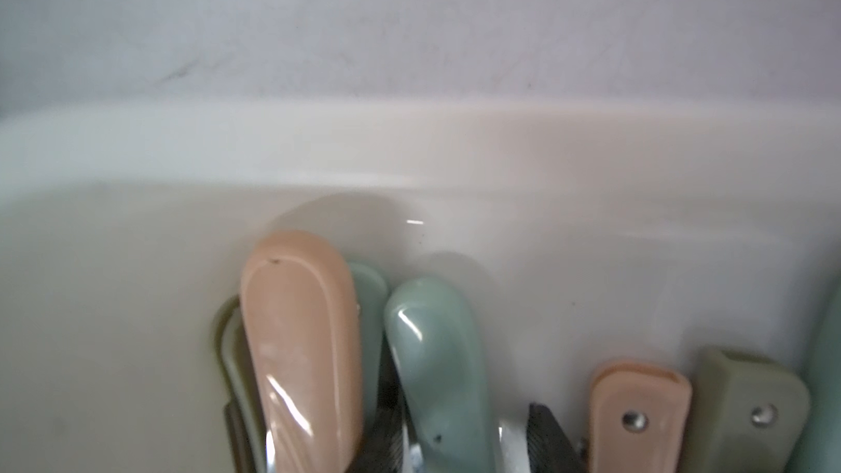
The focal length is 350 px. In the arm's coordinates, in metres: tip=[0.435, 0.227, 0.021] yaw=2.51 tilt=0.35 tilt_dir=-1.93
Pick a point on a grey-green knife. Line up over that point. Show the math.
Grey-green knife: pixel (436, 350)
Going straight down, the gripper lands at: (466, 429)
Gap right in the image ≈ -0.007 m
Gap up in the image ≈ 0.025 m
Image right, in the arm's axes = (cos(yaw), sin(yaw)) = (cos(2.51), sin(2.51)) = (-0.807, 0.590)
Image up, in the arm's axes = (-sin(yaw), cos(yaw)) = (-0.590, -0.807)
Move = gap right * image right + gap up * image up = -0.007 * (-0.807, 0.590) + 0.025 * (-0.590, -0.807) = (-0.009, -0.024) m
Target = tip + move = (0.435, 0.227) + (-0.009, -0.024) = (0.426, 0.203) m
Length of the move = sqrt((-0.009)^2 + (-0.024)^2) = 0.026 m
Lined up already (within 0.02 m)? 0.026 >= 0.02, so no
